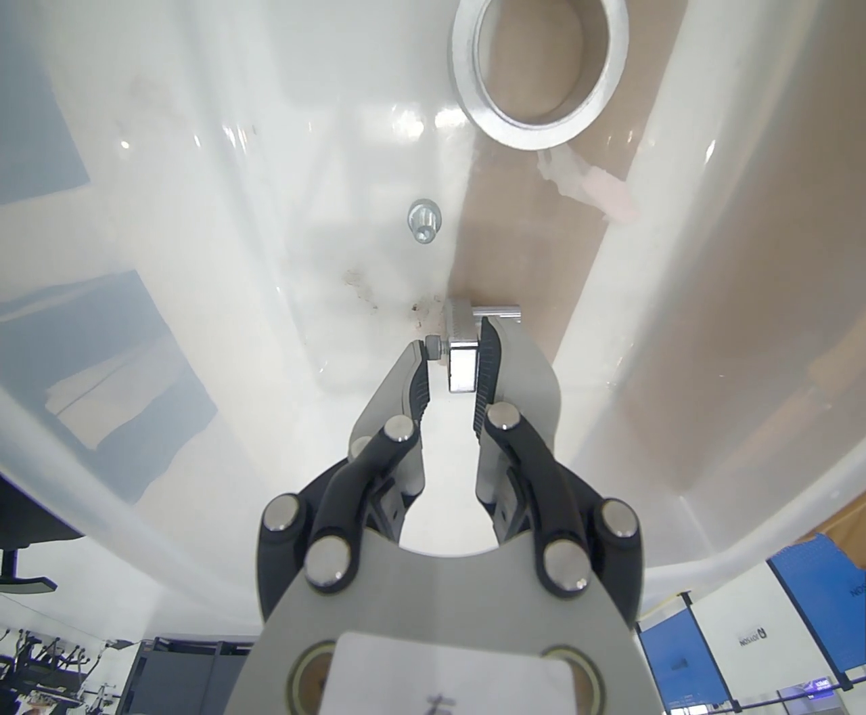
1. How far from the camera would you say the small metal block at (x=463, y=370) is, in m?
The camera is 0.125 m from the small metal block at (x=463, y=370).
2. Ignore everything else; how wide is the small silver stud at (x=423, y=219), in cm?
Roughly 1.3 cm.
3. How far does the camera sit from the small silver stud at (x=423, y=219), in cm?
Around 12.5 cm.
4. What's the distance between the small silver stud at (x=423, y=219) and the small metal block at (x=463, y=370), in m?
Somewhere around 0.060 m.
